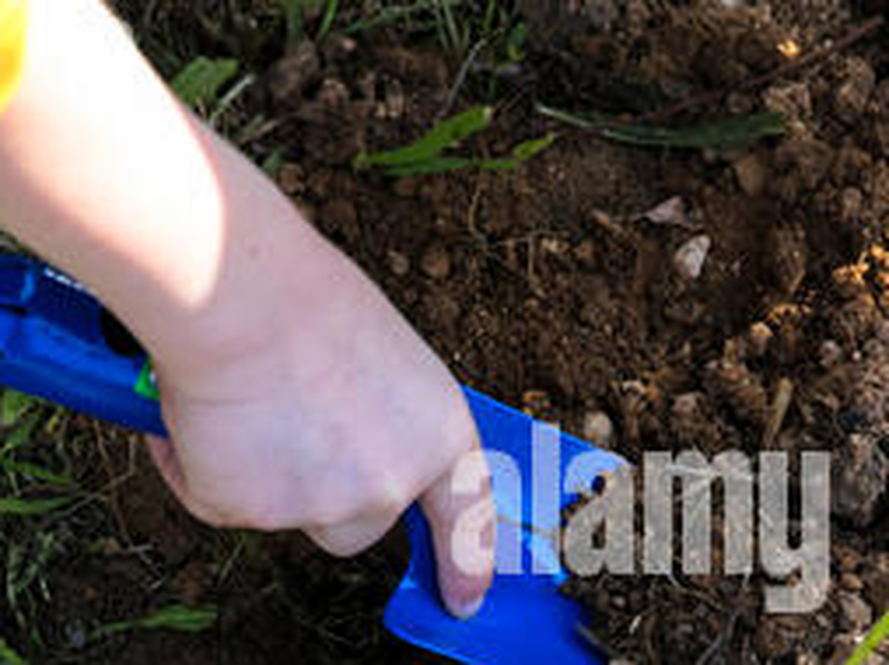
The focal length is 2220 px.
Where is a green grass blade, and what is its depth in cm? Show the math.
Position in the image: (673, 134)
Opposite edges: (537, 110), (785, 131)
Apparent span = sqrt((785 - 537)^2 + (131 - 110)^2) = 249 px
True span ≈ 6.8 cm
Depth = focal length * true span / apparent span = 2220 * 6.8 / 249 = 60.6 cm
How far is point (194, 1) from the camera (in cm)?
61.7
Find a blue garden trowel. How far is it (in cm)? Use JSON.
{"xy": [516, 446], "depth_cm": 57.8}
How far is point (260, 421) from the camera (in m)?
0.495
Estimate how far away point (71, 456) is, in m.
0.596
